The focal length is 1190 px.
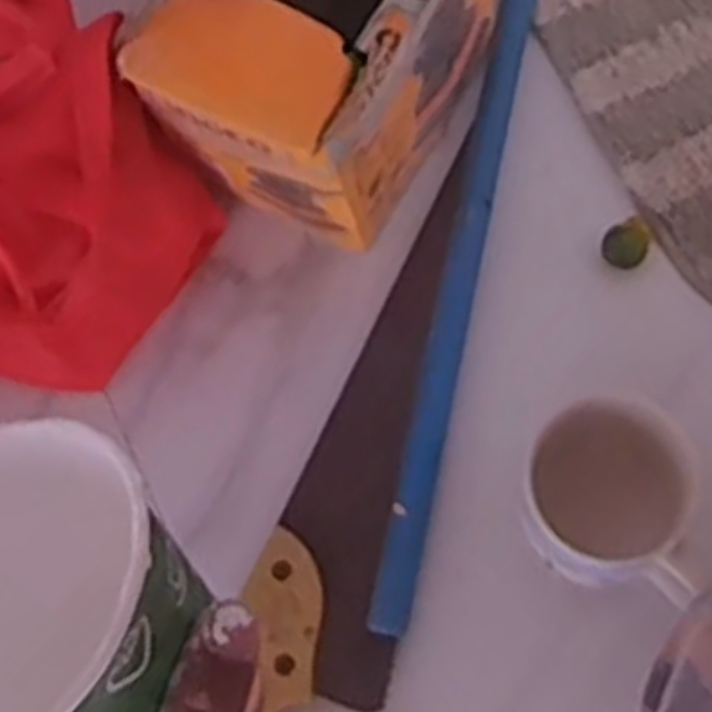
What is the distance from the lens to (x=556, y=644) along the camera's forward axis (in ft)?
2.029

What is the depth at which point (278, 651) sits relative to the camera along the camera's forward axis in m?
0.613

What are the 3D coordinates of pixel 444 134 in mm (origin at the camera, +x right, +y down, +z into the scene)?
(52, -131, 698)

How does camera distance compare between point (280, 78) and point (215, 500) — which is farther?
point (215, 500)

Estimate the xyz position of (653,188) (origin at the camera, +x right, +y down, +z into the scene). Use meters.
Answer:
(0.173, -0.097, 0.678)

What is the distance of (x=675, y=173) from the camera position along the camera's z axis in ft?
2.220

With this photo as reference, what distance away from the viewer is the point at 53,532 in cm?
33.8

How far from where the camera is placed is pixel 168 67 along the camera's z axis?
1.902ft

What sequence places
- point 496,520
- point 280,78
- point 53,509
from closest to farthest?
point 53,509 → point 280,78 → point 496,520

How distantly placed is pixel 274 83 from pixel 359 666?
29.1 centimetres

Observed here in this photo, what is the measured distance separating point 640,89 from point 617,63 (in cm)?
2.2

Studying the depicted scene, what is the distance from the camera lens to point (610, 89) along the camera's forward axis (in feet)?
2.297

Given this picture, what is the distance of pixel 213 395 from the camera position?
0.683m

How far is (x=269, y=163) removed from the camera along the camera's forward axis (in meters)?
0.594

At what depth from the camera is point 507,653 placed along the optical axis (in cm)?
62.0

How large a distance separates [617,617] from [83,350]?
1.033 ft

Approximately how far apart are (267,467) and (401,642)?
116 millimetres

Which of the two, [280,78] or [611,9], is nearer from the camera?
[280,78]

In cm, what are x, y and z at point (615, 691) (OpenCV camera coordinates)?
(13.1, 16.8, 60.9)

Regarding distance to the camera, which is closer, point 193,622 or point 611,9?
point 193,622

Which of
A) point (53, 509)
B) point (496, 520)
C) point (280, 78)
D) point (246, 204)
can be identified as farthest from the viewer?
point (246, 204)

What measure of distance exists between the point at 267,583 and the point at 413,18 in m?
0.296

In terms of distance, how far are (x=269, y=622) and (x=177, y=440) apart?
117mm
